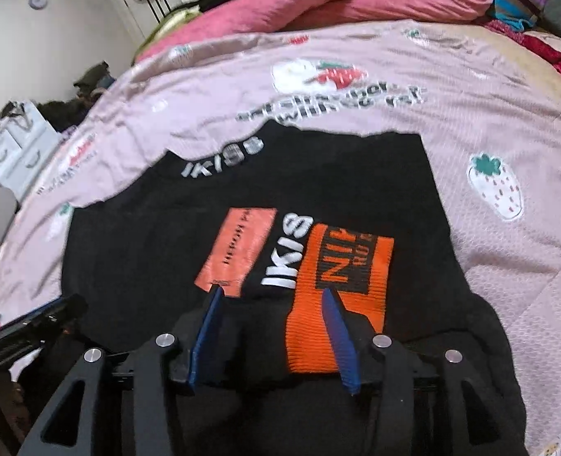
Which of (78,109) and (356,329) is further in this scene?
(78,109)

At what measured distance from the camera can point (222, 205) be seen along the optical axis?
0.693ft

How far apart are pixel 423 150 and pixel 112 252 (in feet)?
1.002

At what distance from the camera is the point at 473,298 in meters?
0.111

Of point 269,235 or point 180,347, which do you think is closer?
point 180,347

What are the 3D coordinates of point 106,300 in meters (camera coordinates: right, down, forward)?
(-0.151, 0.063, 0.176)

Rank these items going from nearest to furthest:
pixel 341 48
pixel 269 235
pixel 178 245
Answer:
pixel 269 235 < pixel 178 245 < pixel 341 48

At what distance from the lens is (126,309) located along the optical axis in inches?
6.56

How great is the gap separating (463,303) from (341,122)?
211mm

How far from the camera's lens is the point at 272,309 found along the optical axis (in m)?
0.140

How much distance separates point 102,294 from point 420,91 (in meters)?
0.416

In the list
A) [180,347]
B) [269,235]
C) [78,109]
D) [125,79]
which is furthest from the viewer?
[78,109]

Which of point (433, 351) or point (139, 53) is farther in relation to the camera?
point (139, 53)

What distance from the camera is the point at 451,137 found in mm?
197

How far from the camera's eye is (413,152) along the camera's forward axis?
0.610 feet

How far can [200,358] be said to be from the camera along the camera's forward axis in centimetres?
7.1

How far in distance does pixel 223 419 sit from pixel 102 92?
2305mm

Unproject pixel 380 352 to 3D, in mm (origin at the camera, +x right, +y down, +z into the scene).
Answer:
(32, 40, 69)

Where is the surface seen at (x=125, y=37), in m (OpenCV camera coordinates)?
(-1.866, -2.333, 1.975)

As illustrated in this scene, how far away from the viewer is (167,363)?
0.210ft

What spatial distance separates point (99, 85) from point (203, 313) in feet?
7.839

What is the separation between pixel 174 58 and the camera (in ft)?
1.574

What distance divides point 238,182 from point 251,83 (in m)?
0.248
